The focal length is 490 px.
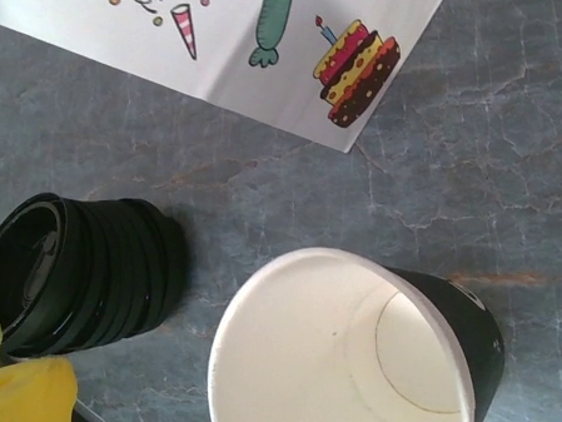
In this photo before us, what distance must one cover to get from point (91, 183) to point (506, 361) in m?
0.330

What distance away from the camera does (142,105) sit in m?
0.376

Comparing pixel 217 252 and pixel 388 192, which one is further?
pixel 217 252

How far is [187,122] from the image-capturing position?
1.134 ft

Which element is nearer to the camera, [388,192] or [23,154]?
[388,192]

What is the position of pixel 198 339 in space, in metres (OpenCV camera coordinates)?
(-0.053, 0.083, 0.322)

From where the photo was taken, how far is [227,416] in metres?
0.165

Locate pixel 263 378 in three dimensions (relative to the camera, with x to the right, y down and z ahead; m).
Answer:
(-0.006, 0.060, 0.177)

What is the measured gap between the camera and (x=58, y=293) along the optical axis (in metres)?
0.258

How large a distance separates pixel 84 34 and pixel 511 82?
0.592ft

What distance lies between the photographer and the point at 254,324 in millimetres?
170

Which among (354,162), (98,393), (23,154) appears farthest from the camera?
(23,154)

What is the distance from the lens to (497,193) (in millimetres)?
218

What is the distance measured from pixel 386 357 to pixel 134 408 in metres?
0.205

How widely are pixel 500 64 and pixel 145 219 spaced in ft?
0.713

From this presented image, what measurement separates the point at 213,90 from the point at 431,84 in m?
0.119

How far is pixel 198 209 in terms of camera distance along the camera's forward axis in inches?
13.06

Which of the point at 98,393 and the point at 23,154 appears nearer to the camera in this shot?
the point at 98,393

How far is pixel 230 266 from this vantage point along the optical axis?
0.311m

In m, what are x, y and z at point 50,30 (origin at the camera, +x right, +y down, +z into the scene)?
(-0.061, -0.048, 0.134)

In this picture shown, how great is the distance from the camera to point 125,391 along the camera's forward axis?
1.180 ft

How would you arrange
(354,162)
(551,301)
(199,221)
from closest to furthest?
(551,301)
(354,162)
(199,221)
